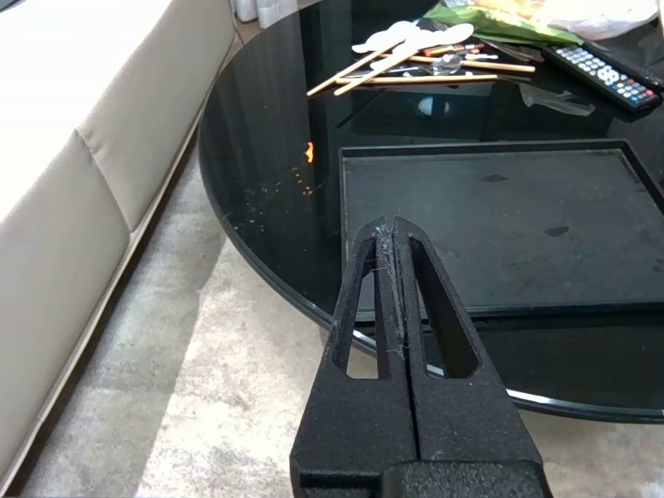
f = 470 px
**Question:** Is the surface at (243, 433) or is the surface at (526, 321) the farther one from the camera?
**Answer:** the surface at (243, 433)

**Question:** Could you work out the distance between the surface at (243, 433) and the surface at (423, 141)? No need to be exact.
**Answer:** 55 centimetres

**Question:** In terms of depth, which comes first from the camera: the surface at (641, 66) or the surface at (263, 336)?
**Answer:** the surface at (641, 66)

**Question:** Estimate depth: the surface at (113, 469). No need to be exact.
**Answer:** 76 centimetres

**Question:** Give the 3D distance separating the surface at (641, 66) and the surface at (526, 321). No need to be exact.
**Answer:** 55 centimetres

